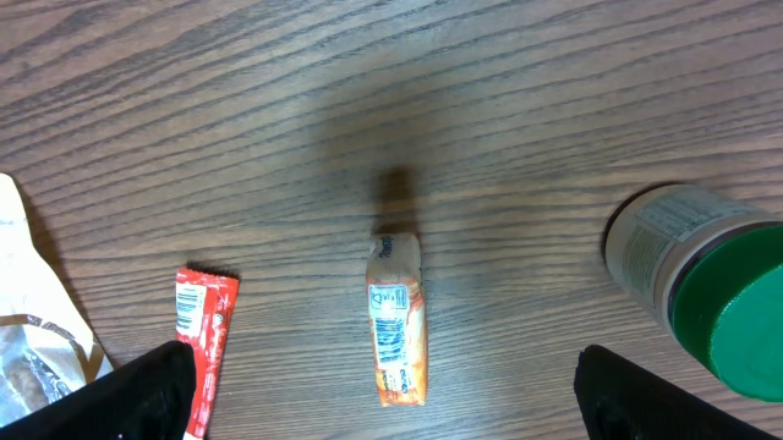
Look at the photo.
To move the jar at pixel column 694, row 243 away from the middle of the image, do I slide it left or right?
right
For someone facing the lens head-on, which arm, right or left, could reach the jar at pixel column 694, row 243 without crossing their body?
left
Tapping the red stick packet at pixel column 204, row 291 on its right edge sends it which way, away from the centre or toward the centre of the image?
away from the centre
